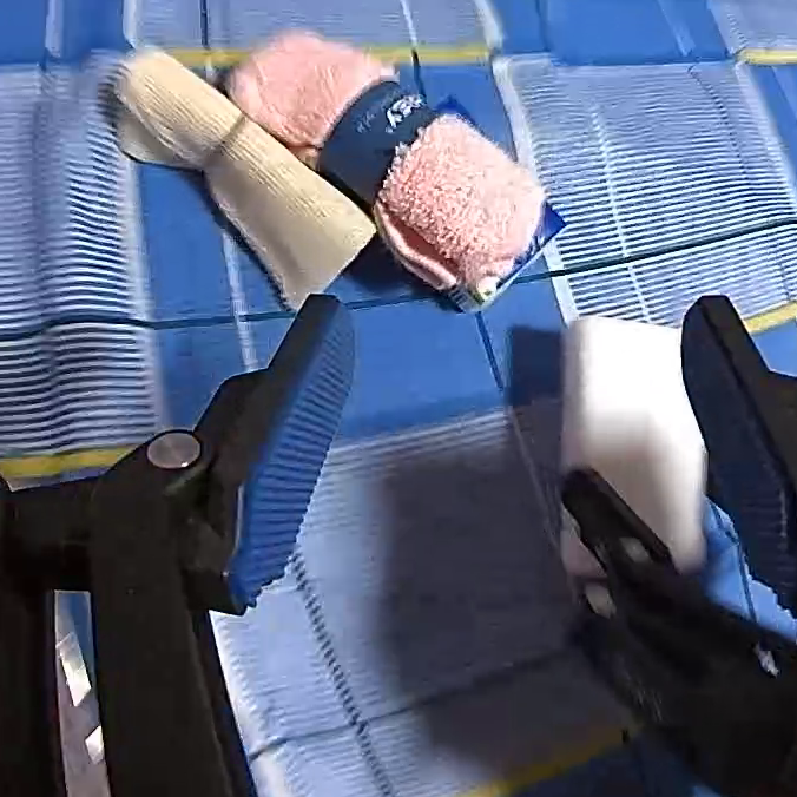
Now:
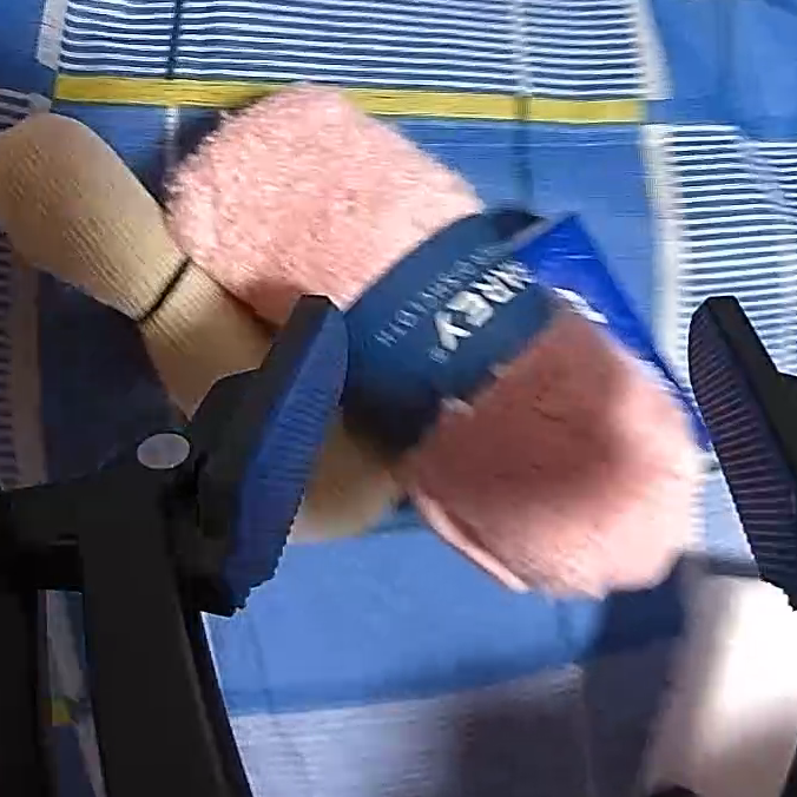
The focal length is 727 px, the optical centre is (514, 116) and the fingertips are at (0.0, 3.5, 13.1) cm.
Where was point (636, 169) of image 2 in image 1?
[491, 84]
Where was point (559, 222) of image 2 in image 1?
[448, 102]
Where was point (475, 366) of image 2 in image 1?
[409, 131]
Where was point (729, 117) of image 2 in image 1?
[550, 55]
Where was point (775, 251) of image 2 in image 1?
[595, 132]
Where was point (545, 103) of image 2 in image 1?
[429, 50]
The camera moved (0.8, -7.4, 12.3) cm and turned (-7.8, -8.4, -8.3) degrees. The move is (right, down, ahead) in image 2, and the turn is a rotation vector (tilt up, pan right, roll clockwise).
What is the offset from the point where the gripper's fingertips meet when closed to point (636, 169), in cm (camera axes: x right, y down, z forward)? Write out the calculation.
Same point in image 1: (491, 84)
Lens distortion: small
Corrected for the turn = (491, 84) rotated by (7.8, 8.4, 8.3) degrees = (611, -12)
Disparity in y = -12 − 169 = -181 px
Pixels from centre = -12 − 116 = -128 px
Depth = (focal length × move down − pixels from centre × move ahead) ÷ disparity = (727 × (-7.4) − (-128) × 12.3) ÷ (-181) = (-5379.8 − (-1574.4)) ÷ (-181) = -3805.4 ÷ (-181) = 21.0 cm
Right of the camera = (x − centre x) × depth ÷ focal length = (636 − 514) × 21.0 ÷ 727 = 3.5 cm
Down from the camera = (y − centre y) × depth ÷ focal length = (169 − 116) × 21.0 ÷ 727 = 1.5 cm
From the fingertips = (right, down, depth) − fingertips = (3.5, 1.5, 21.0) − (0.0, 3.5, 13.1) = (3.5, -2.0, 7.9) cm
If I closed now, would that point be between the fingertips? no
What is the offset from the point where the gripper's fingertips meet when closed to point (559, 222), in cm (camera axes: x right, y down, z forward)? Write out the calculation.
Same point in image 1: (448, 102)
Lens distortion: small
Corrected for the turn = (448, 102) rotated by (7.8, 8.4, 8.3) degrees = (564, 1)
Disparity in y = 1 − 222 = -221 px
Pixels from centre = 1 − 116 = -115 px
Depth = (focal length × move down − pixels from centre × move ahead) ÷ disparity = (727 × (-7.4) − (-115) × 12.3) ÷ (-221) = (-5379.8 − (-1414.5)) ÷ (-221) = -3965.3 ÷ (-221) = 17.9 cm
Right of the camera = (x − centre x) × depth ÷ focal length = (559 − 514) × 17.9 ÷ 727 = 1.1 cm
Down from the camera = (y − centre y) × depth ÷ focal length = (222 − 116) × 17.9 ÷ 727 = 2.6 cm
From the fingertips = (right, down, depth) − fingertips = (1.1, 2.6, 17.9) − (0.0, 3.5, 13.1) = (1.1, -0.9, 4.8) cm
If I closed now, would that point be between the fingertips? no
